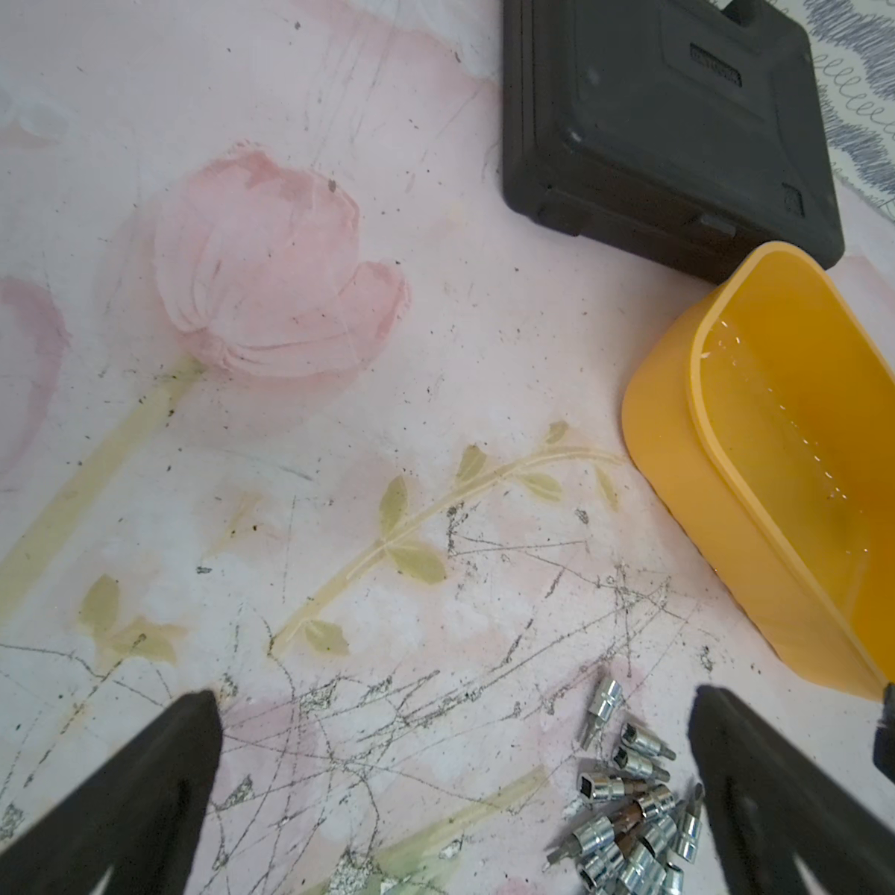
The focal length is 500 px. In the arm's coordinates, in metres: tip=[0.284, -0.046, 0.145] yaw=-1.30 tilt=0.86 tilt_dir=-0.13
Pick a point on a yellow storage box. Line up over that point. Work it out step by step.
Yellow storage box: at (784, 449)
Where the gripper would land: (328, 658)
Offset right in the image ≈ 0.312 m
Offset up in the image ≈ 0.117 m
Image right, in the arm's axes = (cos(yaw), sin(yaw)) = (cos(-1.30), sin(-1.30)) = (0.267, -0.964)
Image up, in the arm's axes = (-sin(yaw), cos(yaw)) = (0.964, 0.267)
Move = offset right · image right + offset up · image up = 0.312 · (0.267, -0.964) + 0.117 · (0.964, 0.267) = (0.196, -0.270) m
Target = tip + move = (0.284, -0.046) + (0.196, -0.270) = (0.480, -0.316) m
Length of the move = √(0.196² + (-0.270)²) = 0.334 m
Already lined up (within 0.02 m)? 0.334 ≥ 0.02, so no
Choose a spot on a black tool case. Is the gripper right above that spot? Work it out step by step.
Black tool case: at (665, 141)
Where the gripper would land: (328, 658)
Offset right in the image ≈ 0.146 m
Offset up in the image ≈ 0.239 m
Image right, in the arm's axes = (cos(yaw), sin(yaw)) = (cos(-1.30), sin(-1.30)) = (0.267, -0.964)
Image up, in the arm's axes = (-sin(yaw), cos(yaw)) = (0.964, 0.267)
Move = offset right · image right + offset up · image up = 0.146 · (0.267, -0.964) + 0.239 · (0.964, 0.267) = (0.269, -0.077) m
Target = tip + move = (0.284, -0.046) + (0.269, -0.077) = (0.553, -0.123) m
Length of the move = √(0.269² + (-0.077)²) = 0.280 m
Lined up (within 0.02 m)? 0.280 ≥ 0.02, so no
